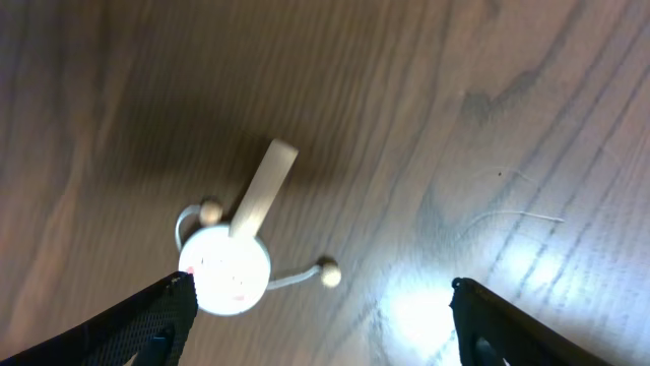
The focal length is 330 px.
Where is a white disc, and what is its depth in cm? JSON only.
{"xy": [226, 260], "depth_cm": 18.3}
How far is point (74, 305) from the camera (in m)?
0.196
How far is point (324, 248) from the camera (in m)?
0.190
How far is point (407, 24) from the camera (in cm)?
17.9
